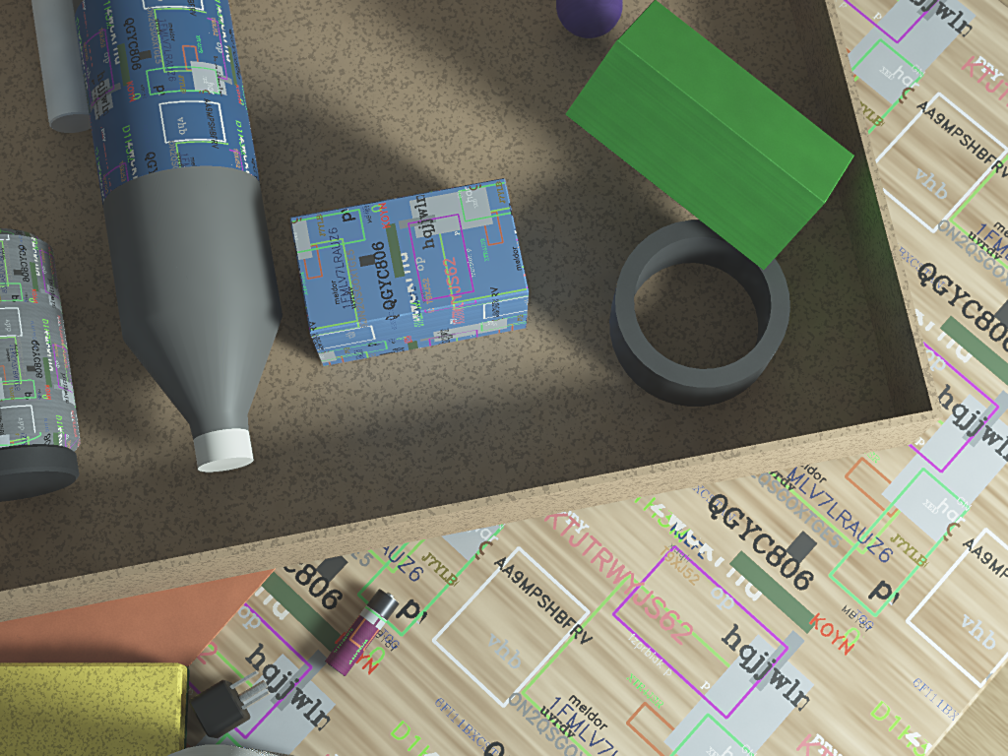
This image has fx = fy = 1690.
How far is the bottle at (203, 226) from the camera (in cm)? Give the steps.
Actual span ≈ 8.5 cm
Opposite edges: (109, 241), (264, 217)
Apparent span = √((264 - 109)² + (241 - 217)²) = 157 px
Distance from the camera = focal length × actual span / apparent span = 1690 × 8.5 / 157 = 91.5 cm
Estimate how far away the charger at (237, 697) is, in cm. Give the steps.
Actual span ≈ 4.3 cm
Opposite edges: (199, 721), (265, 681)
Apparent span = √((265 - 199)² + (721 - 681)²) = 77 px
Distance from the camera = focal length × actual span / apparent span = 1690 × 4.3 / 77 = 94.4 cm
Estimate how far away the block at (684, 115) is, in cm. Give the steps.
Actual span ≈ 13.9 cm
Opposite edges: (607, 54), (813, 216)
Apparent span = √((813 - 607)² + (216 - 54)²) = 262 px
Distance from the camera = focal length × actual span / apparent span = 1690 × 13.9 / 262 = 89.7 cm
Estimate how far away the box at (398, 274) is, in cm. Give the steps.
Actual span ≈ 11.9 cm
Opposite edges: (303, 292), (520, 252)
Apparent span = √((520 - 303)² + (292 - 252)²) = 221 px
Distance from the camera = focal length × actual span / apparent span = 1690 × 11.9 / 221 = 91.0 cm
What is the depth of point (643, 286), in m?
0.989
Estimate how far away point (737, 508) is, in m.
0.964
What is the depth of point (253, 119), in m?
1.012
